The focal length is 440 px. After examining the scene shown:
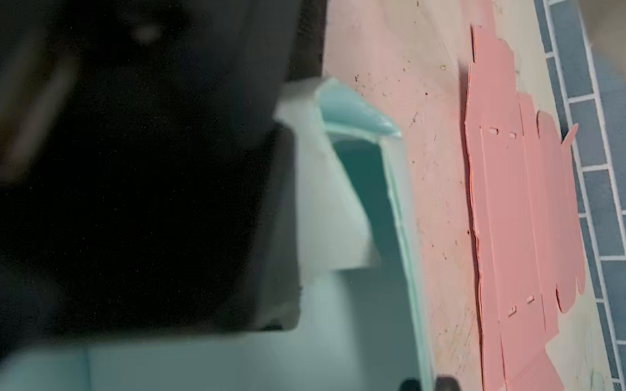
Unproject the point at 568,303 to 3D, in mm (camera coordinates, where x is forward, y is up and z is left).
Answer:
(468, -117, -291)

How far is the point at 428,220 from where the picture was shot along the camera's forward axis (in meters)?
0.284

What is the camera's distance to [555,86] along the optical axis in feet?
1.764

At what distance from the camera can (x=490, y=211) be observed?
349mm

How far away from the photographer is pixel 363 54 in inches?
9.90

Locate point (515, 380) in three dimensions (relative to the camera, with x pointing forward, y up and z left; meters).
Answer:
(0.352, -0.142, -0.167)

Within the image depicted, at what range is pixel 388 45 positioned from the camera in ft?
0.883

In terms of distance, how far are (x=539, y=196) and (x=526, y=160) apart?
0.043 metres

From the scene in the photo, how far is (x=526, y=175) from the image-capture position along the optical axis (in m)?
0.416

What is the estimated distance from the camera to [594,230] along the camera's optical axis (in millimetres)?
563

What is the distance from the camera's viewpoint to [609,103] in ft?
1.632

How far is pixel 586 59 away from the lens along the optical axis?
0.501m

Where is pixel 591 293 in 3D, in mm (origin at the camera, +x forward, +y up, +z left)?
(545, -126, -374)
